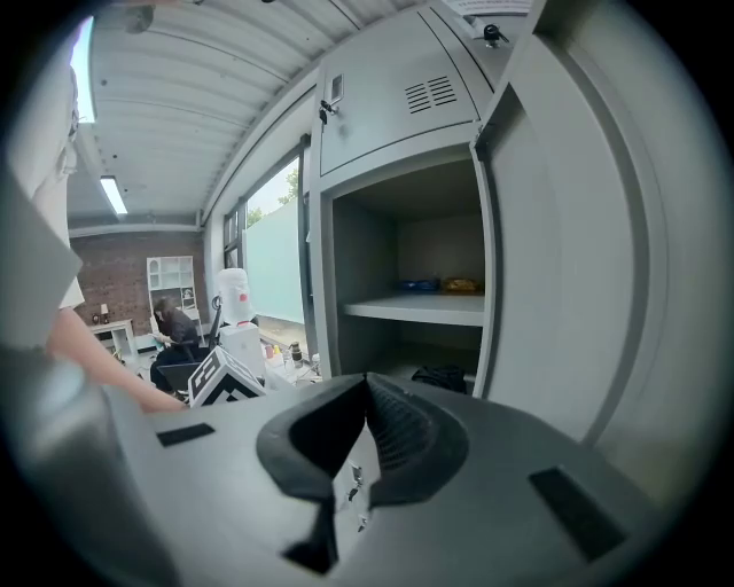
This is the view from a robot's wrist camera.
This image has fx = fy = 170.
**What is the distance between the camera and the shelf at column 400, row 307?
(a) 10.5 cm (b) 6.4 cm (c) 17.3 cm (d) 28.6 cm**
(d) 28.6 cm

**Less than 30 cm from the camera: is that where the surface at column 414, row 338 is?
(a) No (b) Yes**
(a) No

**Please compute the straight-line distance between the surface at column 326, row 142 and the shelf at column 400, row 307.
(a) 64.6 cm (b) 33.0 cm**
(b) 33.0 cm

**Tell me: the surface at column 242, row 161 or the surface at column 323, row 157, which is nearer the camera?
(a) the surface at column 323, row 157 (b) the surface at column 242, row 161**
(a) the surface at column 323, row 157

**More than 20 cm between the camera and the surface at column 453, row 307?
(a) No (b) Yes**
(b) Yes

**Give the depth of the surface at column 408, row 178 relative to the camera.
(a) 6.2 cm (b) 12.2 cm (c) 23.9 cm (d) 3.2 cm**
(c) 23.9 cm

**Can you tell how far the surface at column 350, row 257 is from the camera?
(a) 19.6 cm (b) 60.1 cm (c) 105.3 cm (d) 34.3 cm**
(d) 34.3 cm

